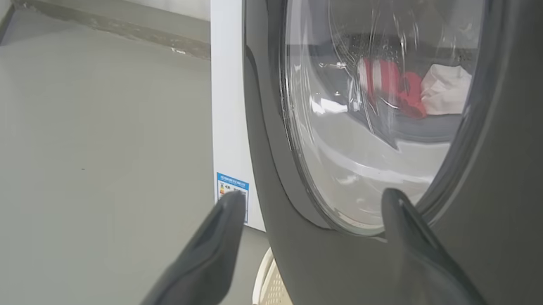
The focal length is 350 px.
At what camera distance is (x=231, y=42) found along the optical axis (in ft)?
1.595

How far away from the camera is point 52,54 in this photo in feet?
4.457

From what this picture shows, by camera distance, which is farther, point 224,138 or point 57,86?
point 57,86

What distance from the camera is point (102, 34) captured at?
1.527 meters

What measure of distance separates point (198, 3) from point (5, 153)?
85.6 cm

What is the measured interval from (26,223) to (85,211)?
0.101m

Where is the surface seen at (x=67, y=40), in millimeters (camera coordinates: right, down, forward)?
(-828, -457, 1463)

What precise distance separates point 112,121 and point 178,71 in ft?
1.170

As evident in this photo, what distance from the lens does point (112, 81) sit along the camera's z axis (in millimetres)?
1207

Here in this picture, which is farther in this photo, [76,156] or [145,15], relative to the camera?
[145,15]

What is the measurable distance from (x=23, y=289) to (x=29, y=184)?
10.92 inches

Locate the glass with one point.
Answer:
(354, 144)

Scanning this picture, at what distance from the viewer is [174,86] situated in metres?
1.194

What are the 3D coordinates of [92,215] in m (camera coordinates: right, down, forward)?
(-0.356, 0.126, 0.728)

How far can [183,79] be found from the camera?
123.4 cm

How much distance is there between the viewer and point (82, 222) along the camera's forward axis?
28.03 inches

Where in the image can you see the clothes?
(409,95)

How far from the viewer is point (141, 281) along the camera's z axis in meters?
0.612

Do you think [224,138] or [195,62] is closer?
[224,138]
